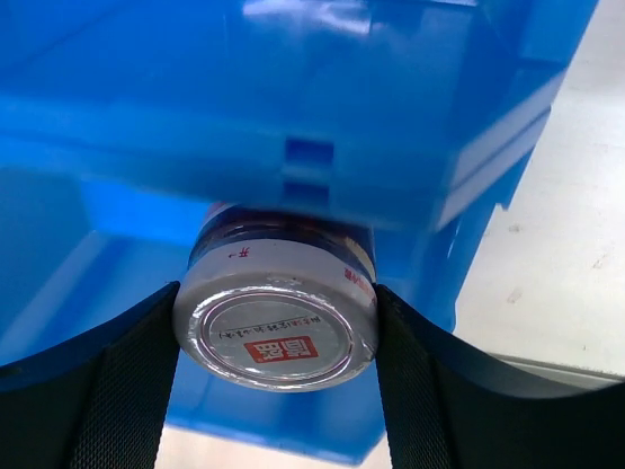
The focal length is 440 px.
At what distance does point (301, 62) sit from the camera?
0.431 ft

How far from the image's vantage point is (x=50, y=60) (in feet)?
0.395

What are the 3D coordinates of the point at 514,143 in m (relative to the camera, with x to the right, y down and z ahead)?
(0.055, -0.025, 0.123)

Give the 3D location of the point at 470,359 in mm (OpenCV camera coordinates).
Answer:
(31, 24, 86)

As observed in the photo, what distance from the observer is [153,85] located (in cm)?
11.3

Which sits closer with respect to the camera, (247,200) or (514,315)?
(247,200)

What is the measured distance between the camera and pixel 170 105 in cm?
10.6

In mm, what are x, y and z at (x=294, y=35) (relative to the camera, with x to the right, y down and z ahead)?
(-6, -66, 146)

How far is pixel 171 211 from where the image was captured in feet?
0.867

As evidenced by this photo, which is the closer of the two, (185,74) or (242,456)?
(185,74)

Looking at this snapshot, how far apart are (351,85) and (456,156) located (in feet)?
0.131

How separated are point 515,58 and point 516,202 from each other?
109 mm

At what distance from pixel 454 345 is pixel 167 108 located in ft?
0.278

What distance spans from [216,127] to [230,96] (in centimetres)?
1.6

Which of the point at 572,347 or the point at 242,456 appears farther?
the point at 242,456

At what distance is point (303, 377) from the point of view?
13.8 centimetres

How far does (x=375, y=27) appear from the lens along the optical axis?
0.154 metres

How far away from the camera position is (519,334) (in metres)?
0.287

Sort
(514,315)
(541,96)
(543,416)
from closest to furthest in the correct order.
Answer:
(543,416) → (541,96) → (514,315)

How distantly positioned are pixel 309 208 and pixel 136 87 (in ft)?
0.177

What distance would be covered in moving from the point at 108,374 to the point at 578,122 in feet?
0.671

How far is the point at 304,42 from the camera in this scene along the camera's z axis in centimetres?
14.2

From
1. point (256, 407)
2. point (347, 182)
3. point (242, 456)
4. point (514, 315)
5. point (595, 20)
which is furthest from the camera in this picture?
point (242, 456)
